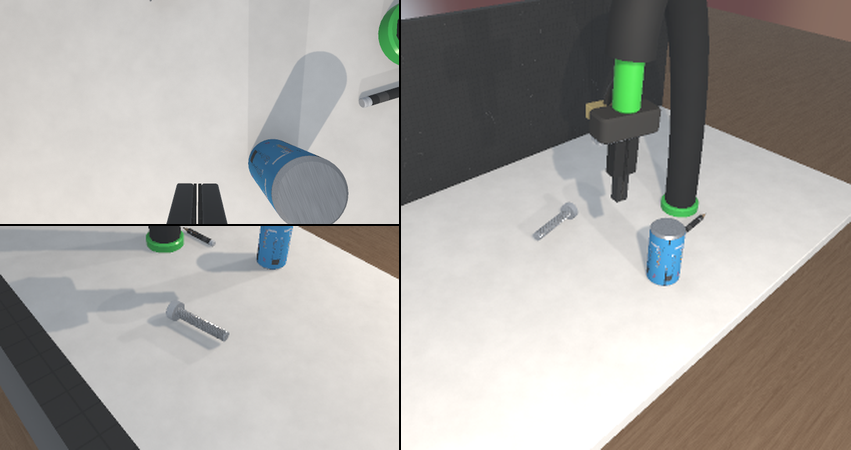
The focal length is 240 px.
The can seen at (298, 183) is it farther from camera than the spot at (220, 143)?
Answer:
nope
Could you check if the spot at (242, 76) is closer to the camera than 60 cm?
Answer:
yep
What depth would a depth sensor at the camera report for the spot at (263, 132)? A rough figure will do. Tell me briefly.
Answer:
Depth: 32 cm.
From the camera, how far is the spot at (254, 16)? A rough figure will do. Tell me briefly.
Answer:
Roughly 32 cm.
If you stretched a string from the can seen at (298, 183) straight to the spot at (242, 76), how long would it be? A rough figure will do. Tell me briefly.
Answer:
Straight line: 17 cm.
the spot at (39, 100) further than 20 cm from cam
Answer:
yep
From the camera, how far is the spot at (120, 138)? A rough figure will do. Tell me briefly.
Answer:
Estimated at 33 cm.
The spot at (253, 64) is how far from the camera? A rough figure will do. Tell me briefly.
Answer:
The camera is 32 cm from the spot at (253, 64).
